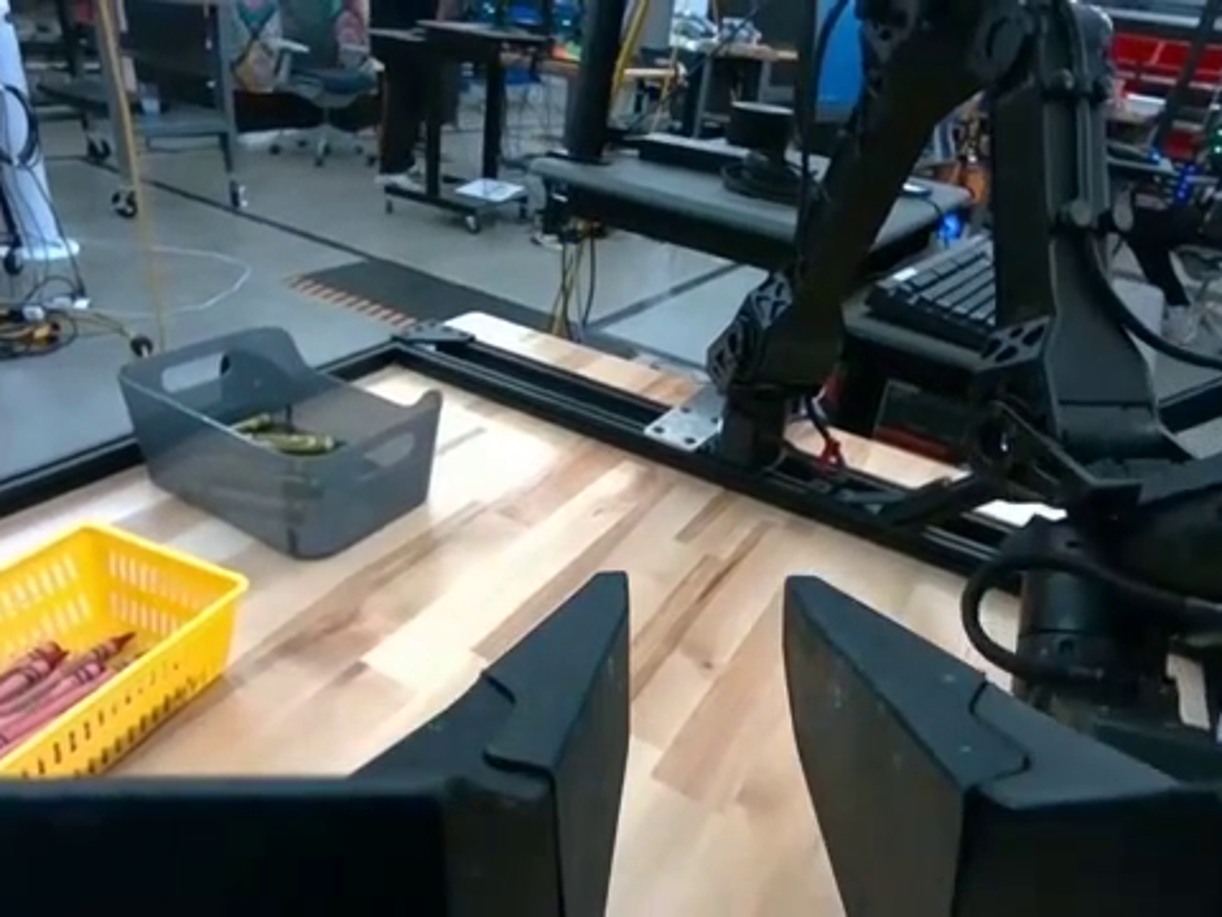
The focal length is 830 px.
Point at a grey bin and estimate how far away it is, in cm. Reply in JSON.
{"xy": [309, 500], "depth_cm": 51.1}
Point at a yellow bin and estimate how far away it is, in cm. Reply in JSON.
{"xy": [100, 587], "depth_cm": 45.5}
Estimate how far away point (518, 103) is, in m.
5.103
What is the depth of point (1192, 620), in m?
0.302
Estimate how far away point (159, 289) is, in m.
3.072
